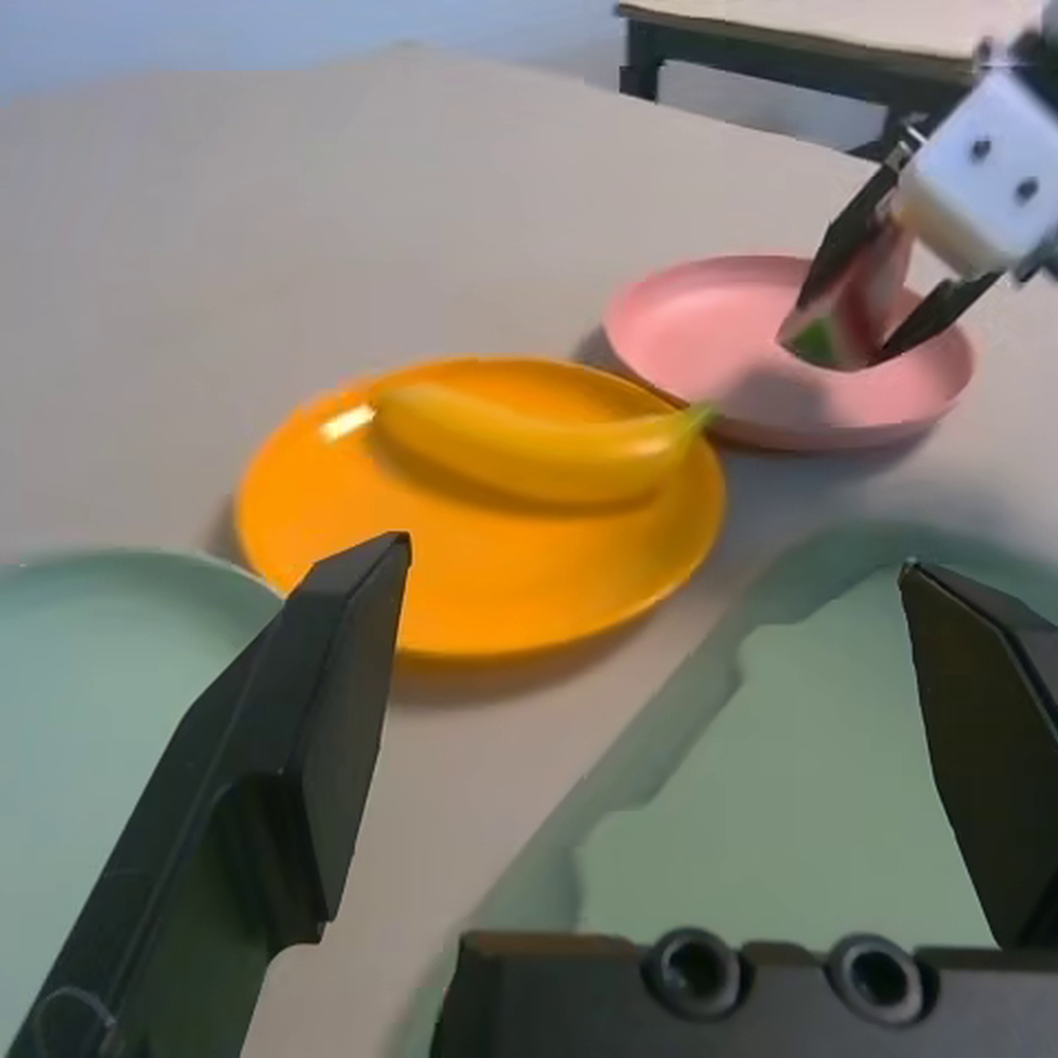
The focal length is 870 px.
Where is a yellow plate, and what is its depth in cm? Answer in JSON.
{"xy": [512, 578], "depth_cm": 34.5}
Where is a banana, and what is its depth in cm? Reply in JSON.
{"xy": [527, 457], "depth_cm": 37.3}
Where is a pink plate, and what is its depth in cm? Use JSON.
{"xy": [688, 329], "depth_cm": 49.6}
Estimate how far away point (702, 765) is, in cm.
28.3
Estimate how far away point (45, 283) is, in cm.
53.7
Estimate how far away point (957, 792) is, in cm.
10.7
